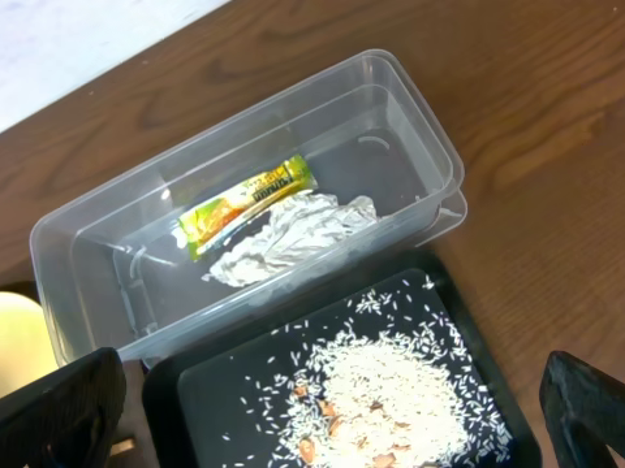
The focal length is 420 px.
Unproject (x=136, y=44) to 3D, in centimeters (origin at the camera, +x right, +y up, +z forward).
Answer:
(-20.4, 22.0, 49.2)

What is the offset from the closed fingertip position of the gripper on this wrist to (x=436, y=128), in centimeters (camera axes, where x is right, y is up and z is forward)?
(8.3, 10.8, 19.5)

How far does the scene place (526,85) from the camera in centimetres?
39.2

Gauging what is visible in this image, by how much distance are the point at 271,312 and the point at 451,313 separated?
0.156m

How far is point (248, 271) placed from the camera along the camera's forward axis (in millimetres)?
381

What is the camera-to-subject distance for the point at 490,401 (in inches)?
12.84

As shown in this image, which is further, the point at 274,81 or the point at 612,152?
the point at 274,81

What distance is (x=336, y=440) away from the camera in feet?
1.126

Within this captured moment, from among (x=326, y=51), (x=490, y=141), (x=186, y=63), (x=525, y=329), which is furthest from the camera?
(x=186, y=63)

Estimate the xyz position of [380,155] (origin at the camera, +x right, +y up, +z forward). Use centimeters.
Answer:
(6.5, 7.4, 39.5)

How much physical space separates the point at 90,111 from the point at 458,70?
41.0 cm

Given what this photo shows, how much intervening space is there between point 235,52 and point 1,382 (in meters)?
0.415

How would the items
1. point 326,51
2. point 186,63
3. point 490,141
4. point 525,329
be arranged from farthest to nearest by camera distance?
point 186,63
point 326,51
point 490,141
point 525,329

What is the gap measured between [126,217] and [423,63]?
0.321 metres

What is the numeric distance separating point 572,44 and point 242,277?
1.253ft

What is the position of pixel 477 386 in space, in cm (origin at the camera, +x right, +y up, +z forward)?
(13.1, -12.2, 33.1)

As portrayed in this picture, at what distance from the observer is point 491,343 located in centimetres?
34.0

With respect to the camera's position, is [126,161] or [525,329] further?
[126,161]

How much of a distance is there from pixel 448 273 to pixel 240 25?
1.176 ft

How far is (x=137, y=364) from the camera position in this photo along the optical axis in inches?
15.62

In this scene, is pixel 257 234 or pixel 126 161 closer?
pixel 257 234

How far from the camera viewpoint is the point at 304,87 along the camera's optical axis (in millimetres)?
328

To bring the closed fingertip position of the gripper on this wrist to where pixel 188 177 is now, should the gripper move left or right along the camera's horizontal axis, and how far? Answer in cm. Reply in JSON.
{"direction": "left", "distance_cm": 10.9}

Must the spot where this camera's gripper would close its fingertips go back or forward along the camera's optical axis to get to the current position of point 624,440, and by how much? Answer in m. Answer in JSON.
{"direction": "back", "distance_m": 0.026}

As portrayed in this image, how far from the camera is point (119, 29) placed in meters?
0.468

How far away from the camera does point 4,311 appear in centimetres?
43.5

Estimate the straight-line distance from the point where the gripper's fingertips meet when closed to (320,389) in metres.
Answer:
0.280
